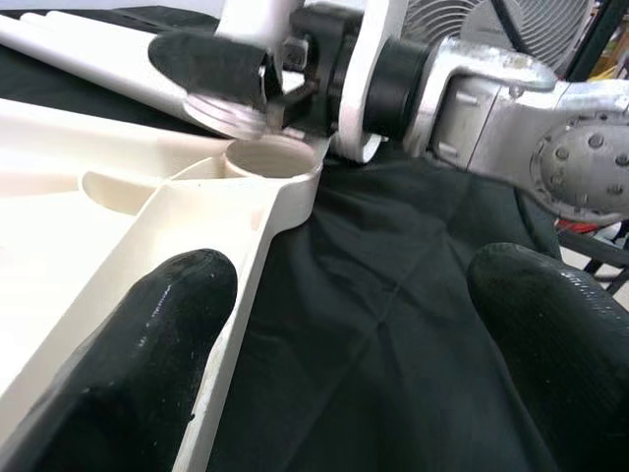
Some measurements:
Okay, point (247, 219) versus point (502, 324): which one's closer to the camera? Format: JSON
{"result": "point (502, 324)"}

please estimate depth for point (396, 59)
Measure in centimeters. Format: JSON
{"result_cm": 16.6}

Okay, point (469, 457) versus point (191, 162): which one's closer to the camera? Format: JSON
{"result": "point (469, 457)"}

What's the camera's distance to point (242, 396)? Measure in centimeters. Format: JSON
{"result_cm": 13.7}

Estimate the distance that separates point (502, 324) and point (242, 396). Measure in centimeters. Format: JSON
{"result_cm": 9.2}

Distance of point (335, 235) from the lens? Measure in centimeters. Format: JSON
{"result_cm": 21.7}

